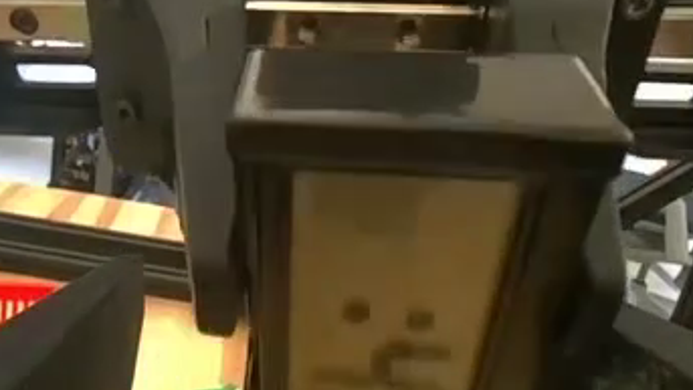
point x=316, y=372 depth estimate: 8.5 centimetres
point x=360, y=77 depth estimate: 7.1 centimetres
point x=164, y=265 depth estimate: 57.7 centimetres
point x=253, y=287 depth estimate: 7.8 centimetres
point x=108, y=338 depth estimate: 8.3 centimetres
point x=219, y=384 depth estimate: 46.7 centimetres
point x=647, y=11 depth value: 12.0 centimetres
